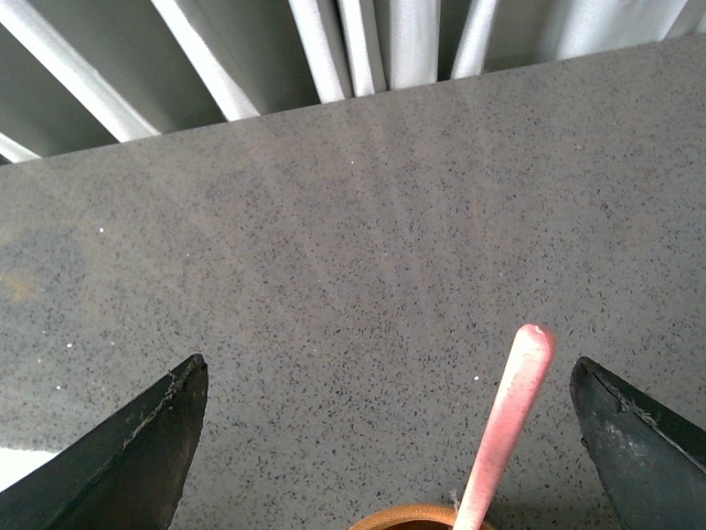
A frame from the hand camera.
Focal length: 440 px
<question>Locate a chopstick and estimate the distance from the camera (metres).</question>
<answer>[503, 425], 0.09 metres</answer>
